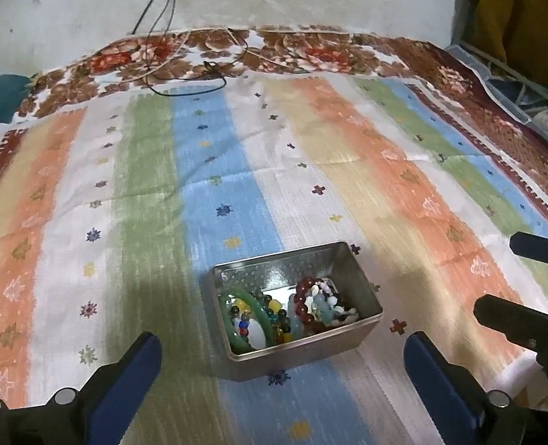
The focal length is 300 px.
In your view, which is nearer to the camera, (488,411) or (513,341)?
(488,411)

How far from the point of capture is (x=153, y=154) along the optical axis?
0.486m

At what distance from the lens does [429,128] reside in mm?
663

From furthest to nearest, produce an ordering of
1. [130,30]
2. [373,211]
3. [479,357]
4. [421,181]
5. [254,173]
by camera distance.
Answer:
[130,30], [421,181], [254,173], [373,211], [479,357]

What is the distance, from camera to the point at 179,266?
338 mm

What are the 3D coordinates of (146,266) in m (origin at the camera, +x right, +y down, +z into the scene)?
(-0.152, 0.050, 0.332)

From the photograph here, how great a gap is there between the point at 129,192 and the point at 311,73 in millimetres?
627

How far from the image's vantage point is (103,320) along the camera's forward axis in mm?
275

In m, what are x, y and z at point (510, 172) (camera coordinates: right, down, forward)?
(0.593, -0.145, 0.583)

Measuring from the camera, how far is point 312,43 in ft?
2.882

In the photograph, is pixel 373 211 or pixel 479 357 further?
pixel 373 211

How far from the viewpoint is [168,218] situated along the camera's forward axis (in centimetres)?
38.9

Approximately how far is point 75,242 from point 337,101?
2.061 feet

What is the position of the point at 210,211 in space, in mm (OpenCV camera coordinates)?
(-87, -16, 405)

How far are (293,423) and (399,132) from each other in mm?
611

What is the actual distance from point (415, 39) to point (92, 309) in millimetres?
1416

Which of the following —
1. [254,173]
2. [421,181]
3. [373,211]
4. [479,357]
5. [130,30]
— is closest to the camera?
[479,357]

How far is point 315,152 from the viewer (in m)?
0.512

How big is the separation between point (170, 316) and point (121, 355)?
68mm

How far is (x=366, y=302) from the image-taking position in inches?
10.58

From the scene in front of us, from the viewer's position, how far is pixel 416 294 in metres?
0.329

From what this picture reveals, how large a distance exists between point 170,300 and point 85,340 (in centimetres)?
10.7

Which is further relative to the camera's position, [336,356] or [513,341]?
[336,356]
